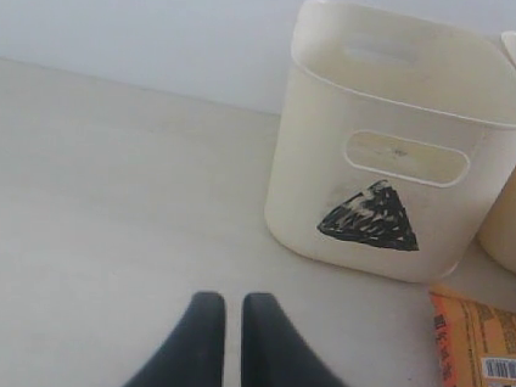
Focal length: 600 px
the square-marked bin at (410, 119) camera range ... 14.7 in
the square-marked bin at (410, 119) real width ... 6.3 in
